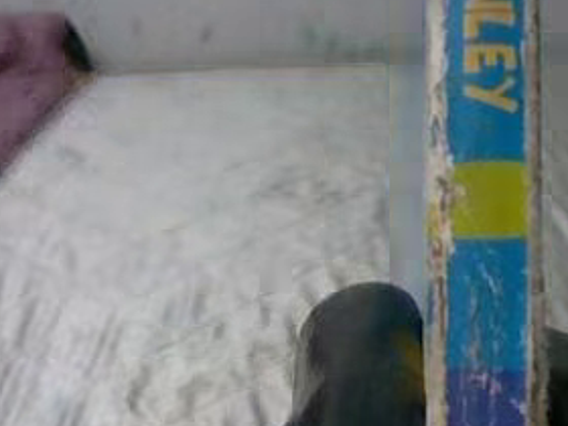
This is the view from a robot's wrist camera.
[request] Who's closer to the camera, point 457,88 or point 175,132?
[reply] point 457,88
[request] please estimate depth for point 317,266
[reply] around 87.6 cm
[request] What's the distance from my viewpoint to point 443,63?
[reply] around 7.0 cm
[request] Is the gap between the camera and point 264,179 smaller than 180 cm?
[reply] yes
[request] distance camera point 449,351
[reply] around 6.3 cm
[request] Report the point-to-point distance between point 264,179 and point 67,303.
[reply] around 32.7 cm
